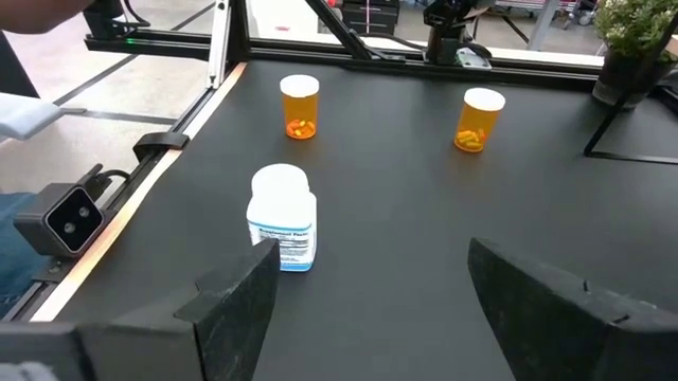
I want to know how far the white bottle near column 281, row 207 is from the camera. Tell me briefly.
Estimated at 243 mm.

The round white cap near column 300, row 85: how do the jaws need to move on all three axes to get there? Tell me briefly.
Should be 58 mm left, 32 mm up and 326 mm forward.

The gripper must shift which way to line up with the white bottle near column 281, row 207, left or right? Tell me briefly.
The white bottle near column 281, row 207? left.

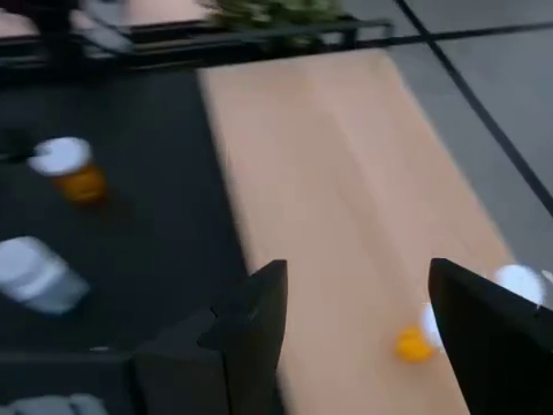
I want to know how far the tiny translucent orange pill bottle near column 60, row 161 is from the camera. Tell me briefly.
Estimated at 379 mm.

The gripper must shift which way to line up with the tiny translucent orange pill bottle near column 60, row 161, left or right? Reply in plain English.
The tiny translucent orange pill bottle near column 60, row 161? left.

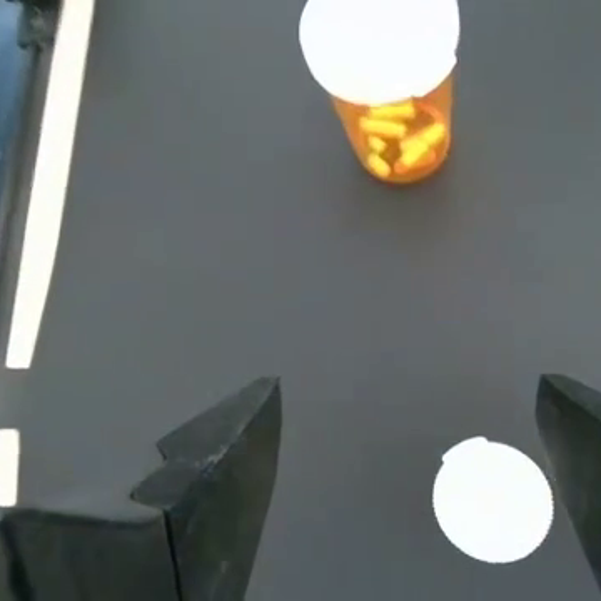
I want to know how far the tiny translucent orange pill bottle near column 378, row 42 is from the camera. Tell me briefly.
Estimated at 156 mm.

